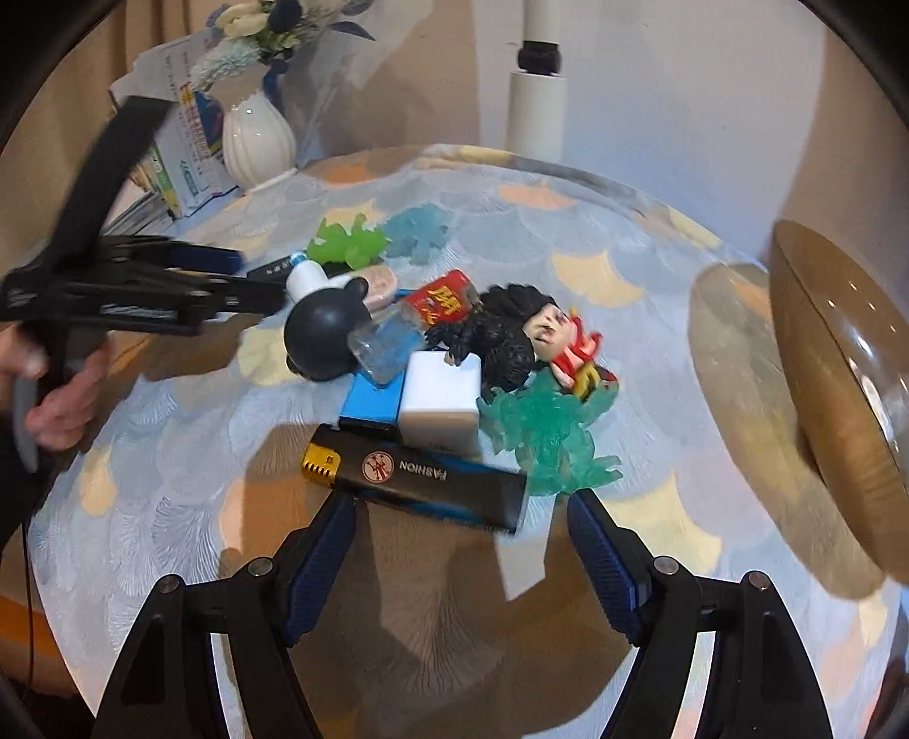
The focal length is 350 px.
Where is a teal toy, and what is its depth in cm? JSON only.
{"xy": [546, 431], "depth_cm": 11.7}
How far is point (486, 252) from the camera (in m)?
0.195
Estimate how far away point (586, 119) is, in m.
0.243
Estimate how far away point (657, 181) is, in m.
0.255
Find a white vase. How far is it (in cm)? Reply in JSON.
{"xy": [254, 141], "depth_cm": 26.4}
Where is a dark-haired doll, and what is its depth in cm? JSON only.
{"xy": [510, 331], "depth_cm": 12.5}
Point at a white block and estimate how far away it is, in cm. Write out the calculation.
Pixel: (441, 402)
Opposite edges: (437, 450), (441, 351)
Size in pixels = sqrt((441 - 437)^2 + (450 - 351)^2) = 99 px
Real size ≈ 3.5 cm
Distance = focal length * real size / size in pixels = 350 * 3.5 / 99 = 12.4 cm
